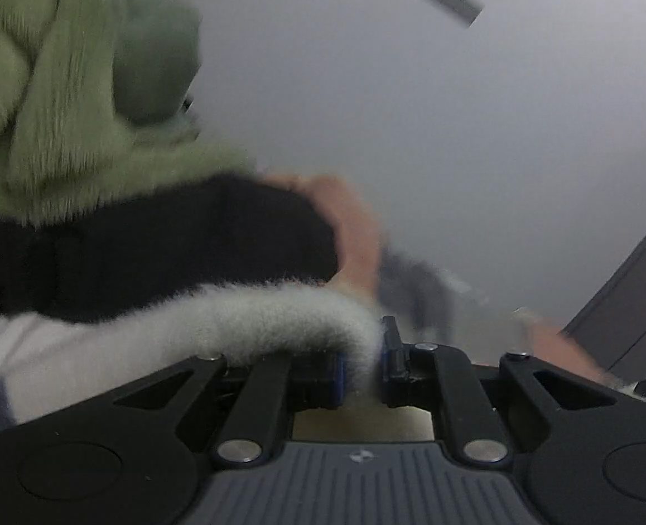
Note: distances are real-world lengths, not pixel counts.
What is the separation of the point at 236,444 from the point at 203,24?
1.57 meters

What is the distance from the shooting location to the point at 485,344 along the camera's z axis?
0.59m

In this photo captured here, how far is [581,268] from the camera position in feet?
5.32

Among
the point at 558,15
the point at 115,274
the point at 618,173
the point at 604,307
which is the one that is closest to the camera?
the point at 115,274

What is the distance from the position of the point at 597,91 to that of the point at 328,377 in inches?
66.24

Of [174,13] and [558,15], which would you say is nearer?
[174,13]

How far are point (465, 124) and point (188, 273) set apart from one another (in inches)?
51.77

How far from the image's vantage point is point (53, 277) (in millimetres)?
269

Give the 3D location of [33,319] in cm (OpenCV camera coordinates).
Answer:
(-21.4, 4.5, 25.7)

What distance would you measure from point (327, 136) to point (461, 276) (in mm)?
787

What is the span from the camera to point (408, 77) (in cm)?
133.6

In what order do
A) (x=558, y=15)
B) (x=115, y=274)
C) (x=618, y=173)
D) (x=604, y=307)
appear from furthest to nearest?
(x=604, y=307), (x=618, y=173), (x=558, y=15), (x=115, y=274)

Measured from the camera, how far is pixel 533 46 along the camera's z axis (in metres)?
1.22

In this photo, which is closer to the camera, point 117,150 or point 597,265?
point 117,150

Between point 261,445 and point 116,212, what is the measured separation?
300 millimetres

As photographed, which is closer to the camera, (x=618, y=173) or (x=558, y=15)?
(x=558, y=15)

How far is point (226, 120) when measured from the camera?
1.48 m

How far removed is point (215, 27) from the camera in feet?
4.28

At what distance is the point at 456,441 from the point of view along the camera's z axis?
0.06 meters

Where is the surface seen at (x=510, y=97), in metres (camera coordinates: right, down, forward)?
(0.658, -0.586, 1.323)

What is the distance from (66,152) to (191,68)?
0.23 metres

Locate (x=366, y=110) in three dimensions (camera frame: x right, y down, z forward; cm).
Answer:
(14.5, -52.8, 141.0)

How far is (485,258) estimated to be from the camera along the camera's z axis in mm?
1646
